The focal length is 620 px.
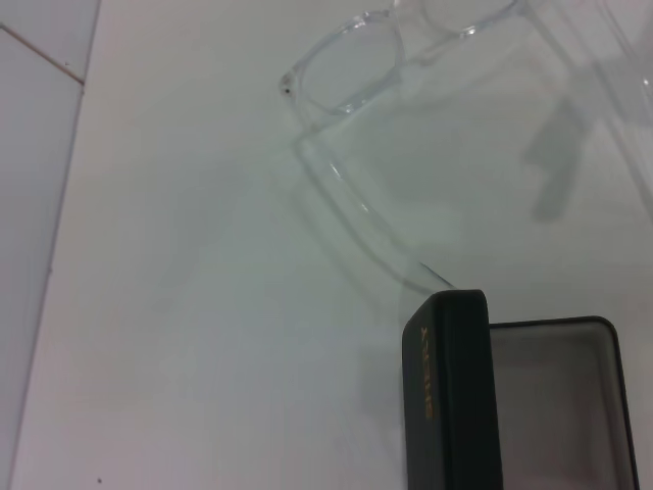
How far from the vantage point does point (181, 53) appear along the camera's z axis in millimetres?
441

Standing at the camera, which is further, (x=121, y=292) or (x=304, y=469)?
(x=121, y=292)

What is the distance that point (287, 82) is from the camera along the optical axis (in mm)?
390

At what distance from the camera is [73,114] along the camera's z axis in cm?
45.2

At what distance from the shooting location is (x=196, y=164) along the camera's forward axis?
1.318 ft

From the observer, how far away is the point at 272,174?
37.3cm

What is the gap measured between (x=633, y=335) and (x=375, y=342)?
0.375 feet

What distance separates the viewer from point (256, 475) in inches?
12.49

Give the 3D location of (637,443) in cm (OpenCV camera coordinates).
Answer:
(12.6, 7.8, 24.9)

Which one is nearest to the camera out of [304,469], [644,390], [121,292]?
[644,390]

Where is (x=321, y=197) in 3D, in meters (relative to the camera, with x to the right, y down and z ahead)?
(0.001, -0.029, 0.353)

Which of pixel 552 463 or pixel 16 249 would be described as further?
pixel 16 249

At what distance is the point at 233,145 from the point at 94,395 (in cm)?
17.5

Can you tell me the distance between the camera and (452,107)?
33.4 cm

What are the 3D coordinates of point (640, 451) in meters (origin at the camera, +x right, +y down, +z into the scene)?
(0.127, 0.081, 0.248)

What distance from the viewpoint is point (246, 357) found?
341 millimetres

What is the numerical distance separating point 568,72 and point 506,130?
0.04 metres

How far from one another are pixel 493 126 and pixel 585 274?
0.09 m

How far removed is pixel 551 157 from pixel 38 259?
320mm

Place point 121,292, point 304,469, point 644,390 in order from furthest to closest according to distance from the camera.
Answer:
point 121,292 > point 304,469 > point 644,390

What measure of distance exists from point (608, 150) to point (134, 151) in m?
0.30

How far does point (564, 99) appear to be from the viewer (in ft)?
1.01

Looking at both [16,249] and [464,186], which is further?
[16,249]
